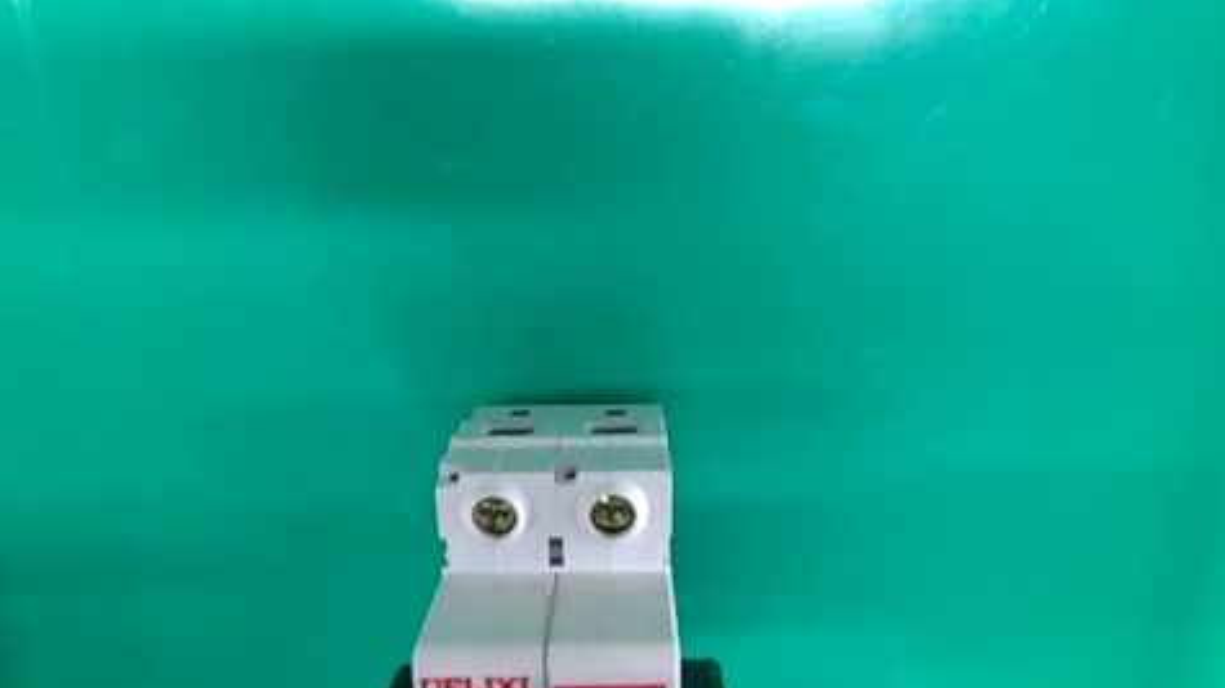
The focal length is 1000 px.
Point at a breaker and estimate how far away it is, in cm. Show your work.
Pixel: (545, 668)
Edges: (413, 682), (679, 682)
Size in pixels = 679 − 413 = 266 px
Physical size ≈ 3.6 cm
Depth = focal length × physical size ÷ size in pixels = 1000 × 3.6 ÷ 266 = 13.5 cm
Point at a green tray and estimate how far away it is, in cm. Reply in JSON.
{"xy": [929, 109], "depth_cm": 18.0}
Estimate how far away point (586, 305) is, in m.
0.191
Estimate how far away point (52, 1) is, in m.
0.172
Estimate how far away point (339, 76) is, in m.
0.177
